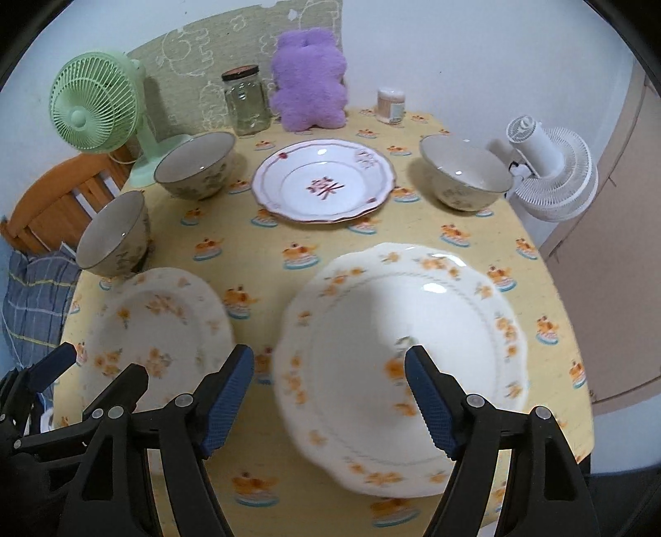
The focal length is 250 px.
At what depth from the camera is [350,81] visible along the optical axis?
0.42 meters

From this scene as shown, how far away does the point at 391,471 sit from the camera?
0.15 metres

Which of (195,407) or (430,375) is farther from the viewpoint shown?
(430,375)

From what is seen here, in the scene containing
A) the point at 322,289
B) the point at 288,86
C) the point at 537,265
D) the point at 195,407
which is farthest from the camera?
the point at 288,86

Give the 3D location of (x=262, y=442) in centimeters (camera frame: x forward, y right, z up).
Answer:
(17.7, -5.5, -13.2)

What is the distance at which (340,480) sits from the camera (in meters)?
0.14

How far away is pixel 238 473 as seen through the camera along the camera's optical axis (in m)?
0.16

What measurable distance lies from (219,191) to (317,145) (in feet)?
0.53

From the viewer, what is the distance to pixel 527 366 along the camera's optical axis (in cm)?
19.2

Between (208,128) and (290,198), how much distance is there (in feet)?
1.25

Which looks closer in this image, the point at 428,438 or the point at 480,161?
the point at 428,438

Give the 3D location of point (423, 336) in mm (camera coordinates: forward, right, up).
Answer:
(209, 83, -46)

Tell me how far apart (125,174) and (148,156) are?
182mm

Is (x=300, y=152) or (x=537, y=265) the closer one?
(x=537, y=265)

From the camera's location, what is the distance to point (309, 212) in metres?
0.29

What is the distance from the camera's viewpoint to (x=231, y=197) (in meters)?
0.33

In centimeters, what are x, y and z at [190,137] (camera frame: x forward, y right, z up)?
(42.3, -29.6, 31.2)

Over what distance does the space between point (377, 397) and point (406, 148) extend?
1.268ft

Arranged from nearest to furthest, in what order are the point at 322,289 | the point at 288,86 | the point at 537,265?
the point at 322,289 → the point at 537,265 → the point at 288,86

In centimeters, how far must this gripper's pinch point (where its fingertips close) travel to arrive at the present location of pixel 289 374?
6.5

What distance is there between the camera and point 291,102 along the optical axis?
367 mm

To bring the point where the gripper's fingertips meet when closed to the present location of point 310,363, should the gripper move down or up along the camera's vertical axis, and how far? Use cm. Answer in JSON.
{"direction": "down", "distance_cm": 2.7}

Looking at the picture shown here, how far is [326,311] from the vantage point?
216 millimetres

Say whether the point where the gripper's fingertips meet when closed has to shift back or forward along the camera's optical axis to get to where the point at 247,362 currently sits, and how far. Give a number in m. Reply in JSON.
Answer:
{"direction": "back", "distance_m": 0.023}

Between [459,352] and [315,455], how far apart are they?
0.14 metres

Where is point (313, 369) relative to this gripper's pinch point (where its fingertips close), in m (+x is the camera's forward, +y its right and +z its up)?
(0.065, -0.013, -0.032)

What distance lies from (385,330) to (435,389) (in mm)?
134
